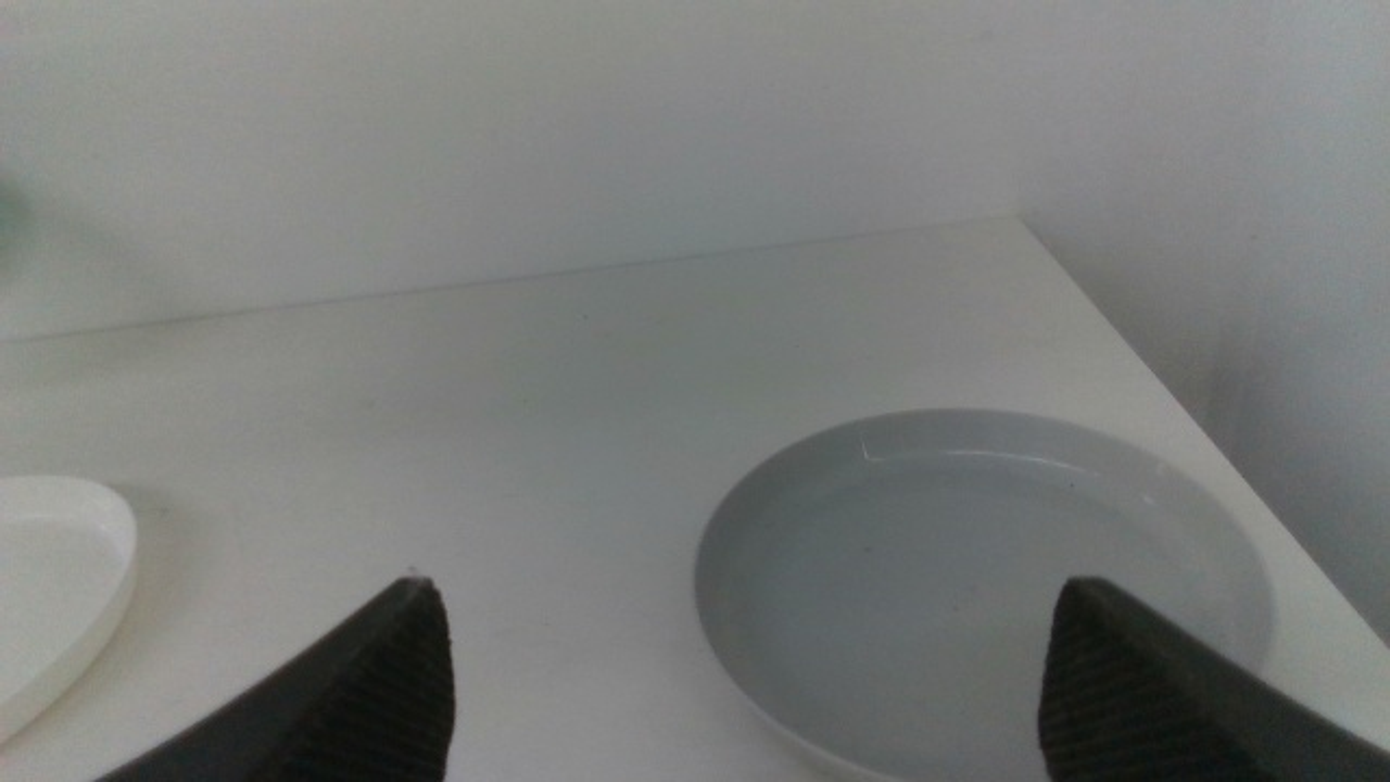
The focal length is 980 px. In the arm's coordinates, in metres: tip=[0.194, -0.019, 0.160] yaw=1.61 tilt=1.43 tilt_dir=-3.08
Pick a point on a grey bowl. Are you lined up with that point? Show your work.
Grey bowl: at (989, 576)
Spot straight below the gripper: below the picture
Gap right in the picture ~ 0.082 m
Gap up in the picture ~ 0.196 m
Picture right, in the arm's axes = (cos(yaw), sin(yaw)) = (cos(1.61), sin(1.61)) = (-0.039, 0.999)
Picture up, in the arm's axes = (-sin(yaw), cos(yaw)) = (-0.999, -0.039)
Move = gap right * picture right + gap up * picture up = 0.082 * (-0.039, 0.999) + 0.196 * (-0.999, -0.039) = (-0.199, 0.074) m
Target = tip + move = (0.194, -0.019) + (-0.199, 0.074) = (-0.005, 0.055) m
Length of the move = sqrt((-0.199)**2 + 0.074**2) = 0.212 m
Lined up (within 0.02 m)? 0.212 >= 0.02, so no
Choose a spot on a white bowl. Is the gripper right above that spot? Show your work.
White bowl: at (53, 587)
Spot straight below the gripper: below the picture
Gap right in the picture ~ -0.289 m
Gap up in the picture ~ 0.226 m
Picture right, in the arm's axes = (cos(yaw), sin(yaw)) = (cos(1.61), sin(1.61)) = (-0.039, 0.999)
Picture up, in the arm's axes = (-sin(yaw), cos(yaw)) = (-0.999, -0.039)
Move = gap right * picture right + gap up * picture up = -0.289 * (-0.039, 0.999) + 0.226 * (-0.999, -0.039) = (-0.215, -0.298) m
Target = tip + move = (0.194, -0.019) + (-0.215, -0.298) = (-0.021, -0.317) m
Length of the move = sqrt((-0.215)**2 + (-0.298)**2) = 0.367 m
Lined up (within 0.02 m)? 0.367 >= 0.02, so no
